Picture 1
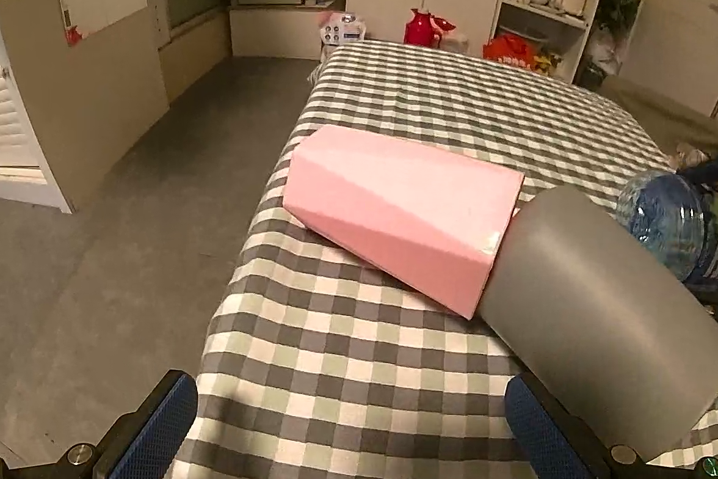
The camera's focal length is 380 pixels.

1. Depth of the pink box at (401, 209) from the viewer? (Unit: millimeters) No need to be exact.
135 mm
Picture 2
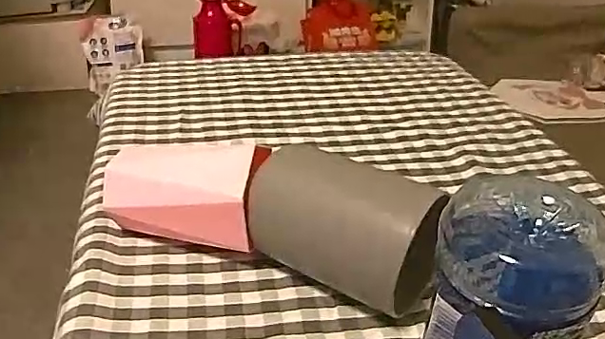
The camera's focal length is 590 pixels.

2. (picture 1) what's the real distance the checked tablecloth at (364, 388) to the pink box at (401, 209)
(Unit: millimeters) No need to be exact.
69 mm
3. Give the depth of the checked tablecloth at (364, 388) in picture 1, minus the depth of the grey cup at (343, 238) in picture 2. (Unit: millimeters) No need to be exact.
-141 mm
